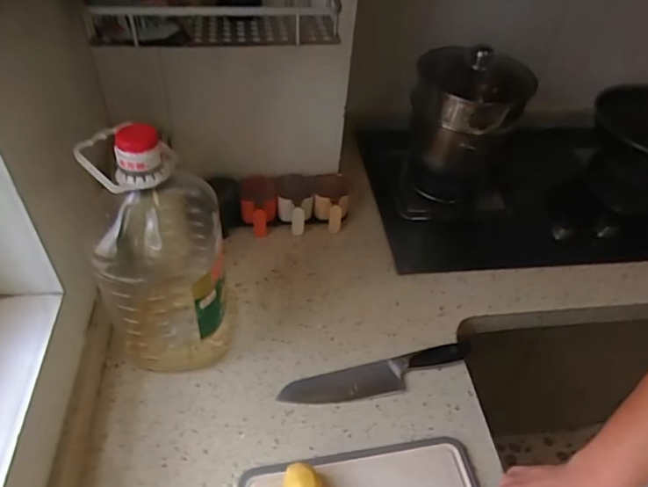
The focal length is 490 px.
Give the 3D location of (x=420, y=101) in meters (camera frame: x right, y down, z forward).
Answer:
(0.168, -0.247, 0.859)

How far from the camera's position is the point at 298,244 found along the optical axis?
88.3cm

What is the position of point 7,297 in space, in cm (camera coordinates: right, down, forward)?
(-38.0, 6.5, 59.1)

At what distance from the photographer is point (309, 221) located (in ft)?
3.026

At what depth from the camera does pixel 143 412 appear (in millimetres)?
650

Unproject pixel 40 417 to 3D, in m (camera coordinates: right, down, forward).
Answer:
(-0.312, 0.191, 0.543)

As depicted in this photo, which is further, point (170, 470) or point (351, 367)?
point (351, 367)

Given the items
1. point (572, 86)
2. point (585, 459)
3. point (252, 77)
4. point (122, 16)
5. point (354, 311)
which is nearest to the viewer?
point (585, 459)

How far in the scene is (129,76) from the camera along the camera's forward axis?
70.6 cm

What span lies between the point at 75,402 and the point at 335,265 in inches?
17.61

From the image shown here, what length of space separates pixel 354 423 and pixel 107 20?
588 millimetres

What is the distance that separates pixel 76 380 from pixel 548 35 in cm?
106.0

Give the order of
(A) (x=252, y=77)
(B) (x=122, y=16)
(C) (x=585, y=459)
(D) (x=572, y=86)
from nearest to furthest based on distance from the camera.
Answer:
1. (C) (x=585, y=459)
2. (B) (x=122, y=16)
3. (A) (x=252, y=77)
4. (D) (x=572, y=86)

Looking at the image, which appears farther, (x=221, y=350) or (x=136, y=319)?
(x=221, y=350)

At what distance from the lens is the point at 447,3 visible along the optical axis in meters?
1.082

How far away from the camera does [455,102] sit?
0.837m

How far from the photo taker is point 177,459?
612 mm

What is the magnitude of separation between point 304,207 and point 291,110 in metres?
0.179

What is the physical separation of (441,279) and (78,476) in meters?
0.595

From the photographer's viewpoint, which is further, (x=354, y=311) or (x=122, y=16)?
(x=354, y=311)

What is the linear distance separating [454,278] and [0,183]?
66.8 cm

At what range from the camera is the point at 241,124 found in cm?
78.4

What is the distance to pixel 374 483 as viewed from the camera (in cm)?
59.9
